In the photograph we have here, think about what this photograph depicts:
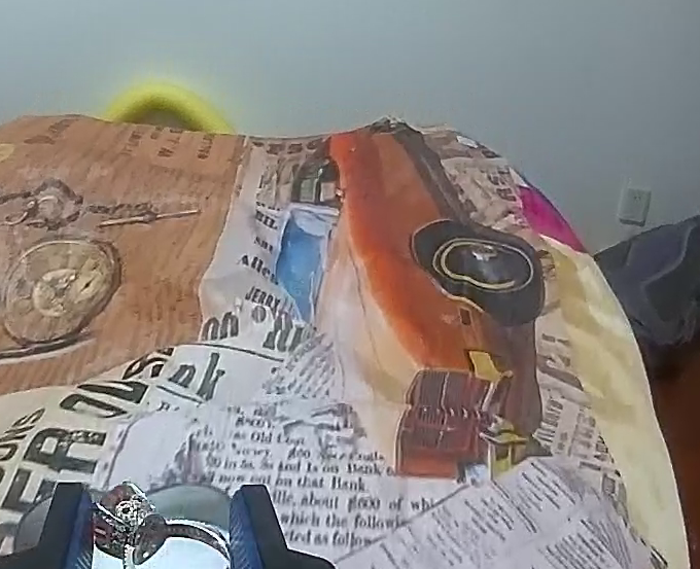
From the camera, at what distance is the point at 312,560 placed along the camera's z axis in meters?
0.096

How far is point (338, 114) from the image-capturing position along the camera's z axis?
144.9 centimetres

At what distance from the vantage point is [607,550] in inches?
11.17

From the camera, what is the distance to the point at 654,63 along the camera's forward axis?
1397mm

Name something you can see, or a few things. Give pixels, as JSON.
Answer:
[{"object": "stone setting", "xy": [126, 517]}]

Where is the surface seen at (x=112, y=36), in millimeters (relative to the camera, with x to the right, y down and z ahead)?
(-504, -581, 1310)

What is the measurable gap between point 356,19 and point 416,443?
1.196 m

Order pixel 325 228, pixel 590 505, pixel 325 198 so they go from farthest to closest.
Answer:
pixel 325 198
pixel 325 228
pixel 590 505

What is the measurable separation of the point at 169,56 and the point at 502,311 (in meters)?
1.058

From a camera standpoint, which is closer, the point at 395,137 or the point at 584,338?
the point at 584,338

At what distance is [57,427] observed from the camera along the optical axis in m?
0.319

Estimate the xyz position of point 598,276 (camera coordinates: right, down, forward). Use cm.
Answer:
(27.7, -1.4, 66.3)

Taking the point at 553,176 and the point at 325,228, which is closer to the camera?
the point at 325,228

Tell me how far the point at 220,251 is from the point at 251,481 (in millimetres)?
312

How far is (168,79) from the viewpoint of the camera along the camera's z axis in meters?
1.375

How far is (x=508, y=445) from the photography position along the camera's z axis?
1.175ft

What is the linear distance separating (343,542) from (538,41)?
4.482ft

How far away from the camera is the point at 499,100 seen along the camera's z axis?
1445mm
